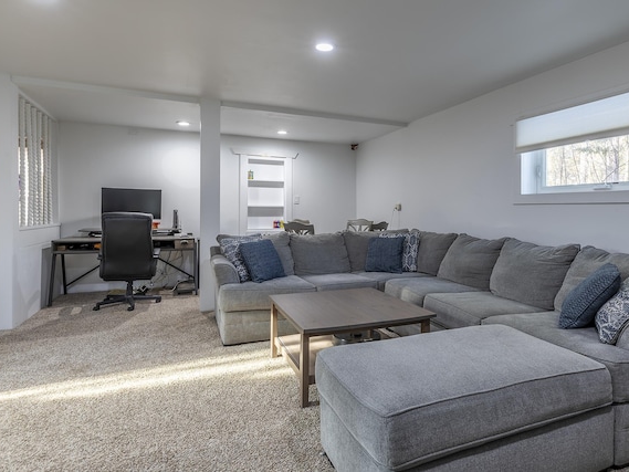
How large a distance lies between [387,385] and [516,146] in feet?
9.63

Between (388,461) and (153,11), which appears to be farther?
(153,11)

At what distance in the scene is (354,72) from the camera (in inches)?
123

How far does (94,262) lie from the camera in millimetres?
4765

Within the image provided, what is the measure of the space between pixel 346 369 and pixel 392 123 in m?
4.04

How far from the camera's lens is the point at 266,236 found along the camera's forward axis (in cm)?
393

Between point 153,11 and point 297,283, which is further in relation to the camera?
point 297,283

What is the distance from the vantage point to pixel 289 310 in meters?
2.36

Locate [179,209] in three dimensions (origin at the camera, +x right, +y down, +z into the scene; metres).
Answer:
(-2.01, -0.39, 5.20)

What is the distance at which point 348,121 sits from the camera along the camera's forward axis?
15.1 ft

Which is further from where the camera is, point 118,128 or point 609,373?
point 118,128

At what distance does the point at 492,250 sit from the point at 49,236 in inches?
193

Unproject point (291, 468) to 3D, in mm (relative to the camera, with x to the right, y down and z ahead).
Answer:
(-101, 993, 1512)

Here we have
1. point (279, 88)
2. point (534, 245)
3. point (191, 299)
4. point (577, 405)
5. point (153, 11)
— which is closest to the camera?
point (577, 405)

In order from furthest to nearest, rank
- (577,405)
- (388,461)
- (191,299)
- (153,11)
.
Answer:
(191,299) > (153,11) > (577,405) > (388,461)

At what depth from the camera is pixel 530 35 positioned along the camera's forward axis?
245 centimetres

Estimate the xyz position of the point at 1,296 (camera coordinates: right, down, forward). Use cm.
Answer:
(-285, 55, 314)

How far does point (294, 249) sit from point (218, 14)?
2.26 metres

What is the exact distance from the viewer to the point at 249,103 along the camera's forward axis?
4.01 meters

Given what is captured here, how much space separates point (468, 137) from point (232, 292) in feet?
9.65

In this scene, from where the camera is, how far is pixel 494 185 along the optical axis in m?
3.57

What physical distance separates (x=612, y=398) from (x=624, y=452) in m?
0.26

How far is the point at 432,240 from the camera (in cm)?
382
